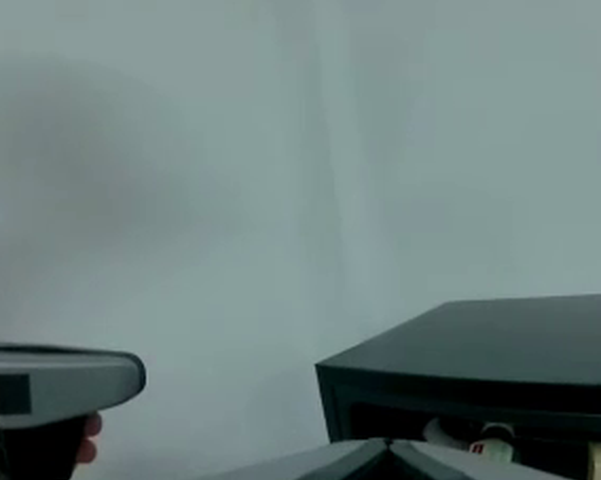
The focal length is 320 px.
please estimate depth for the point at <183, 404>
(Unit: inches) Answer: 21in
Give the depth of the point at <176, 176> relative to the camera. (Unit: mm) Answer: 601mm
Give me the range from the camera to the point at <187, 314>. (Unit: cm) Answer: 57cm
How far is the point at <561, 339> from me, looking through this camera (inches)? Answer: 8in
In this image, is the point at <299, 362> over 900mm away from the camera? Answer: no
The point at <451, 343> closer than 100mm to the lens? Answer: no
